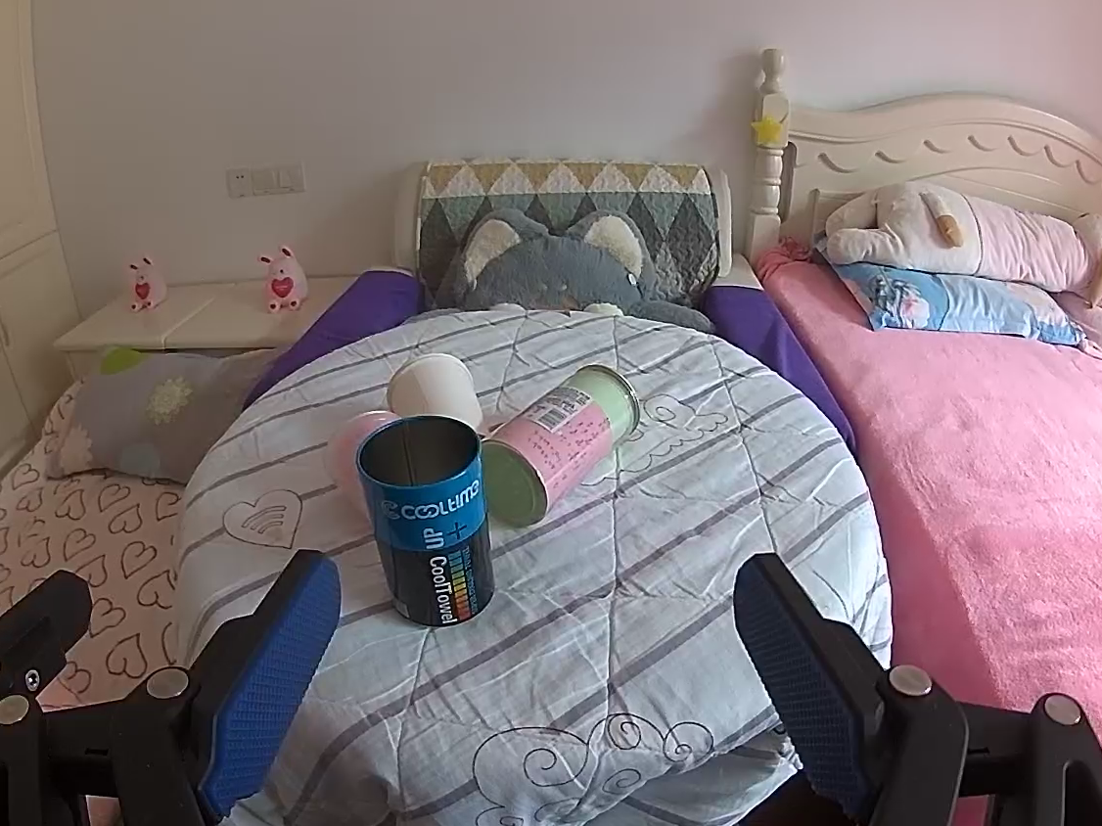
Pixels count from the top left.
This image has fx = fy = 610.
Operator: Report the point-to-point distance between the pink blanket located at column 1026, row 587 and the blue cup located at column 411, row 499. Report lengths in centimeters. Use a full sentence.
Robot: The blue cup located at column 411, row 499 lies at a distance from the pink blanket located at column 1026, row 587 of about 66.3 cm.
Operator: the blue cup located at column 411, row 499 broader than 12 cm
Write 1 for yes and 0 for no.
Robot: 0
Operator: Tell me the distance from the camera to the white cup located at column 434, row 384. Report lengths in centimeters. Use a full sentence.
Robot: Seen from the camera, the white cup located at column 434, row 384 lies at a depth of 46.4 cm.
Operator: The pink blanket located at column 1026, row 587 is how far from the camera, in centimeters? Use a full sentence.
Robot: The estimated depth of the pink blanket located at column 1026, row 587 from the camera is 48.7 cm.
